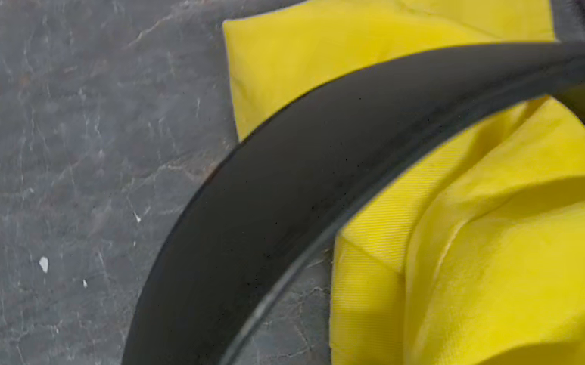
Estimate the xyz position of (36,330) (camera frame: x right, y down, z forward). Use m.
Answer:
(-0.162, 0.091, 0.299)

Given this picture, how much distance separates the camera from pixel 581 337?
250 millimetres

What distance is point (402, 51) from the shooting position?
0.311 meters

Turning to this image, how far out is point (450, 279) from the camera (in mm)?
255

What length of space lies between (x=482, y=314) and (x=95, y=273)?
211mm

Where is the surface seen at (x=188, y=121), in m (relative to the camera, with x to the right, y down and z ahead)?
(-0.076, -0.042, 0.365)

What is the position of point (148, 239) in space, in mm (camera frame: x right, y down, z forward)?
(-94, 35, 326)

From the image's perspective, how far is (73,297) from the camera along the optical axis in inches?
12.15

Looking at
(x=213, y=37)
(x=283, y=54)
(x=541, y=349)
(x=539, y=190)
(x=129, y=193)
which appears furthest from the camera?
(x=213, y=37)

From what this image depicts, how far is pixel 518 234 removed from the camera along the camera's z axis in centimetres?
26.0

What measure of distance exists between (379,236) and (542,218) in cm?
6.6

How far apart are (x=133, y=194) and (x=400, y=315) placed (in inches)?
6.87

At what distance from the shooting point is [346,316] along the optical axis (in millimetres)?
293

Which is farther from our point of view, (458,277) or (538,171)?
(538,171)

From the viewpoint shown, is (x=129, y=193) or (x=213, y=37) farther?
(x=213, y=37)

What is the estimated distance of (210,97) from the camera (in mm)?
374

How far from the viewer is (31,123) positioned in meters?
0.364

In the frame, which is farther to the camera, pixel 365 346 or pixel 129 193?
pixel 129 193

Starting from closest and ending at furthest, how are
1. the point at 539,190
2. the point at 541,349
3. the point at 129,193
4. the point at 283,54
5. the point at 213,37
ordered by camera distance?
the point at 541,349
the point at 539,190
the point at 283,54
the point at 129,193
the point at 213,37

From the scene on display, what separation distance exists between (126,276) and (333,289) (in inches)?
4.90

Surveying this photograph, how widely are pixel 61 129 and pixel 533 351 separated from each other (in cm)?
30.6

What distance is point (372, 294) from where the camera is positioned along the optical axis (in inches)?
11.45

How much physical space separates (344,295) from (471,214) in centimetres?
7.1
